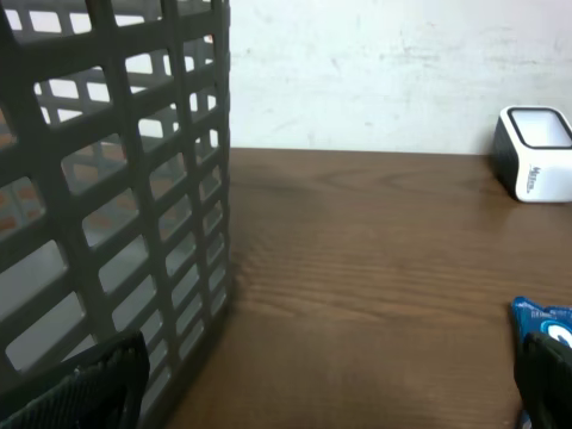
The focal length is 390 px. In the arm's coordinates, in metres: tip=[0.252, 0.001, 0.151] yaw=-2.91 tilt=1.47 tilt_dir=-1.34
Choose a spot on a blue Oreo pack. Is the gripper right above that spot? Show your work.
Blue Oreo pack: pixel (569, 323)
Spot straight below the gripper: below the picture
Offset right in the picture ≈ 0.181 m
Offset up in the picture ≈ 0.137 m
Picture right, in the arm's axes = (cos(yaw), sin(yaw)) = (cos(-2.91), sin(-2.91)) = (-0.973, -0.230)
Picture up, in the arm's axes = (-sin(yaw), cos(yaw)) = (0.230, -0.973)
Move = offset right · picture right + offset up · picture up = 0.181 · (-0.973, -0.230) + 0.137 · (0.230, -0.973) = (-0.145, -0.175) m
Goal = tip + move = (0.252, 0.001) + (-0.145, -0.175) = (0.107, -0.174) m
Length of the move = √((-0.145)² + (-0.175)²) = 0.227 m
Lined up (within 0.02 m)? 0.227 ≥ 0.02, so no
